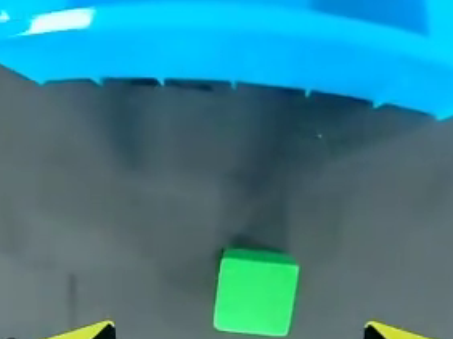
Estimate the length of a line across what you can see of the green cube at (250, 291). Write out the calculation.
True size ≈ 3.0 cm
Edge pixels: (217, 288), (296, 296)
Apparent size = sqrt((296 - 217)^2 + (296 - 288)^2) = 79 px
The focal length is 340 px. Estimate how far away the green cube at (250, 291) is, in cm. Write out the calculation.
Depth = focal length * true size / apparent size = 340 * 3.0 / 79 = 12.9 cm
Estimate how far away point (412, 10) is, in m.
0.148
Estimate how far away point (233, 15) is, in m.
0.082
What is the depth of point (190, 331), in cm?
15.5
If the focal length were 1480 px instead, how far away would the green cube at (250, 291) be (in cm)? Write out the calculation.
Depth = focal length * true size / apparent size = 1480 * 3.0 / 79 = 56.2 cm
